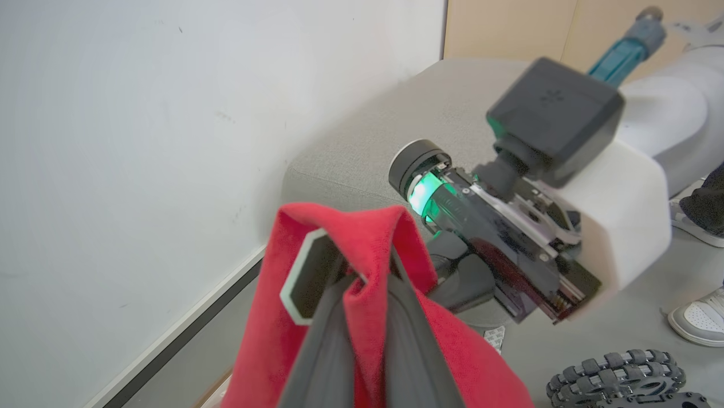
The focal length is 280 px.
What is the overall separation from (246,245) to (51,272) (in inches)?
15.32

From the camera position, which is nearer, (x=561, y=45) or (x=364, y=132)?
(x=364, y=132)

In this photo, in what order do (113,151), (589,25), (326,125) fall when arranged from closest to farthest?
1. (113,151)
2. (326,125)
3. (589,25)

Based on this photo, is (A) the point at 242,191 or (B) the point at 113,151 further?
(A) the point at 242,191

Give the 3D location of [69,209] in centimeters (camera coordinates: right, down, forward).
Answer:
(-46.1, 0.8, 41.9)

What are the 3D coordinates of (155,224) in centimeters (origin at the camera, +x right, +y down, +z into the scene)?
(-40.7, 4.1, 54.0)

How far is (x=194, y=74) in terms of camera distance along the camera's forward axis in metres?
0.537

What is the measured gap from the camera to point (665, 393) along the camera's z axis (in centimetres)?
37.7

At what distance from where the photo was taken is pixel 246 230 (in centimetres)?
74.6

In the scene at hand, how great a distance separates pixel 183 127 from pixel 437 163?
54.6 centimetres

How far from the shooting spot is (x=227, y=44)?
22.75 inches

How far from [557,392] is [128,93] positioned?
2.904 feet

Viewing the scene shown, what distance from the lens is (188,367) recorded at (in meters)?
0.609

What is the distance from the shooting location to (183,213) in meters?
0.584

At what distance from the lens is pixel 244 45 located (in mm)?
611

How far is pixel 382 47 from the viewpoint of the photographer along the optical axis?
42.83 inches

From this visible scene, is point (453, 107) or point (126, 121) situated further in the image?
point (453, 107)

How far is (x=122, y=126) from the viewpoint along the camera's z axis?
0.458 m

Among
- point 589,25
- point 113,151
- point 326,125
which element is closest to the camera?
point 113,151

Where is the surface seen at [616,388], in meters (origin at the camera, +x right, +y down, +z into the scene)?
(0.388, 0.279, 0.391)

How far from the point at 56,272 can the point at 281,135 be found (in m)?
0.535

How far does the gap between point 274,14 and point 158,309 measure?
2.332ft

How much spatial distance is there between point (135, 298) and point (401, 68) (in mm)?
1252
